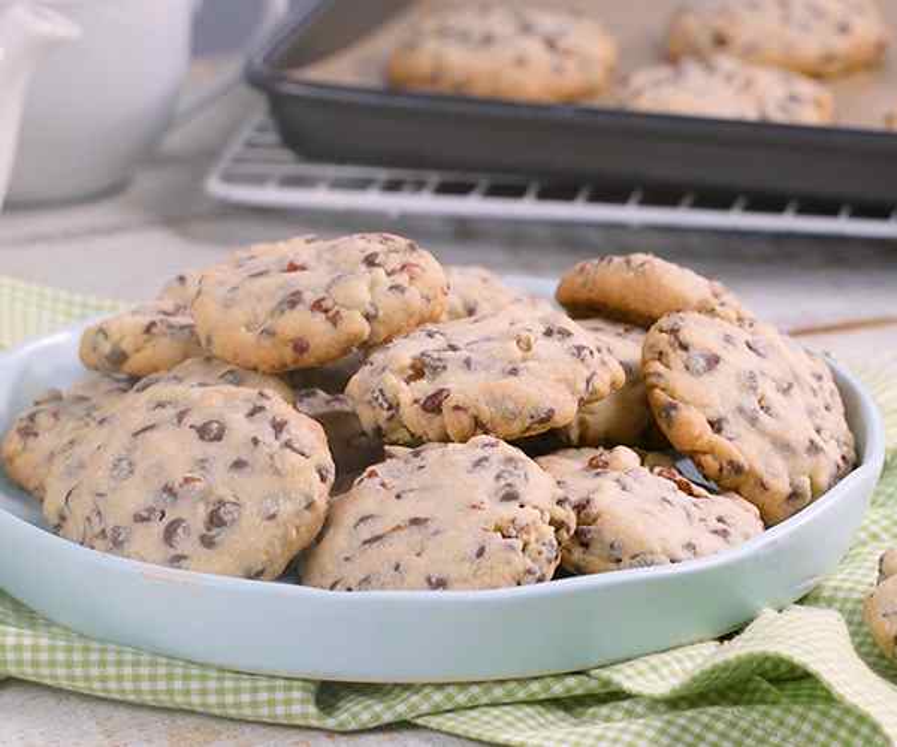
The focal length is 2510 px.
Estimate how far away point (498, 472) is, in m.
0.63
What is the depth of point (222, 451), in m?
0.64
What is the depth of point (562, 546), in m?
0.63
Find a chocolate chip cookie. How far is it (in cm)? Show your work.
Pixel: (199, 481)
Endpoints: (47, 493), (331, 475)
Apparent size = √((331 - 47)² + (493 - 475)²) = 285 px
Physical size ≈ 7.2 cm
Depth = focal length · physical size / apparent size = 2510 · 7.2 / 285 = 63.4 cm
